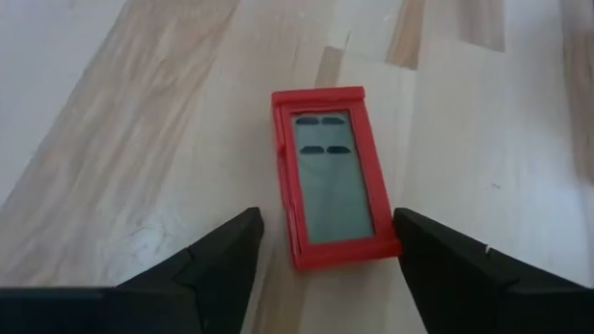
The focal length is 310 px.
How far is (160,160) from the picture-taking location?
0.315 ft

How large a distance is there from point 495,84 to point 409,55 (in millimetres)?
34

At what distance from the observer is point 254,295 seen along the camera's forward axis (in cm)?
8.8

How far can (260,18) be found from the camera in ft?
0.372

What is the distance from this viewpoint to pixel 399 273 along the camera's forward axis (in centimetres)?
9.3

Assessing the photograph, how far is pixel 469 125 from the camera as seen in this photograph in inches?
4.28

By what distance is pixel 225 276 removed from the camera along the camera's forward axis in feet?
0.232

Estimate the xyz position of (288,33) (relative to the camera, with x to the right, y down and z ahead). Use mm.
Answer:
(-3, -48, 113)

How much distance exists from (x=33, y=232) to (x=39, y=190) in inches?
0.47

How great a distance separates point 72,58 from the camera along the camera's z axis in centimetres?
10.3

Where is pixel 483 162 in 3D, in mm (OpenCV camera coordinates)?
(64, -1, 105)

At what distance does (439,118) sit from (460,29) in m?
0.041

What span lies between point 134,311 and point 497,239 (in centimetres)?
10.3

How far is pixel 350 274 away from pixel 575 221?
80mm

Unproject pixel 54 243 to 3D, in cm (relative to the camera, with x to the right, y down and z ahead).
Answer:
(-6.8, 2.1, 8.7)

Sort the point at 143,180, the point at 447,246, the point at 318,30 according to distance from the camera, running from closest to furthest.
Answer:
the point at 447,246
the point at 143,180
the point at 318,30

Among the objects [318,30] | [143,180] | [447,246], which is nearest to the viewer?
[447,246]

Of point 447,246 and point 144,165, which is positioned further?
point 144,165

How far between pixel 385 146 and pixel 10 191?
0.114m

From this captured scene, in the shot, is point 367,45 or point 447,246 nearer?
point 447,246

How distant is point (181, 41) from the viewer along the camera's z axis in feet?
0.355

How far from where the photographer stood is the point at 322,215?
0.277 feet
